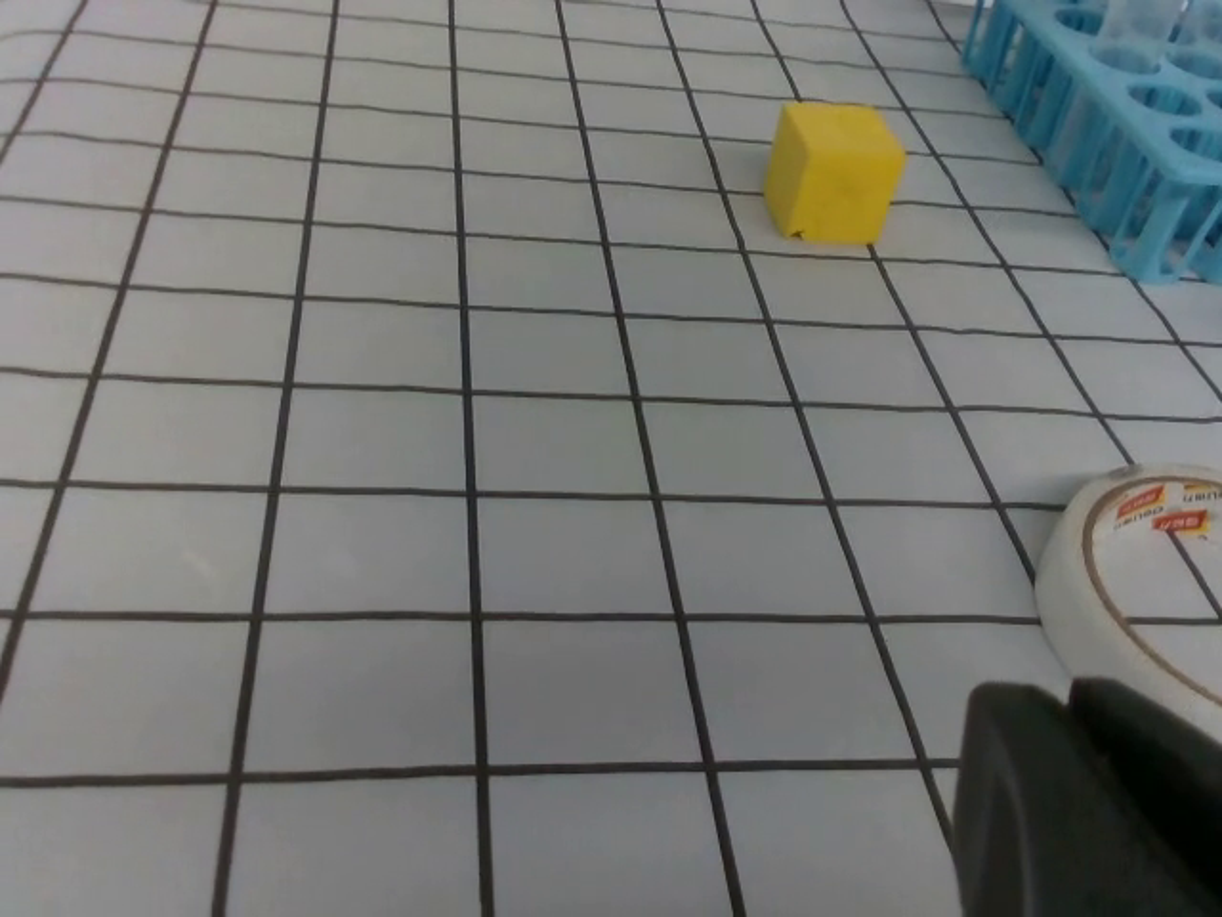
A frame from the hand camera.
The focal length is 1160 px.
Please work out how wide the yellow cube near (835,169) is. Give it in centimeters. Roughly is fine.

5 cm

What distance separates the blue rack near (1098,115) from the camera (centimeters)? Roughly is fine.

47 cm

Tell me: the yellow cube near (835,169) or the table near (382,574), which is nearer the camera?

the table

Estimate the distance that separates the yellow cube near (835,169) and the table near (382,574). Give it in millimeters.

233 mm

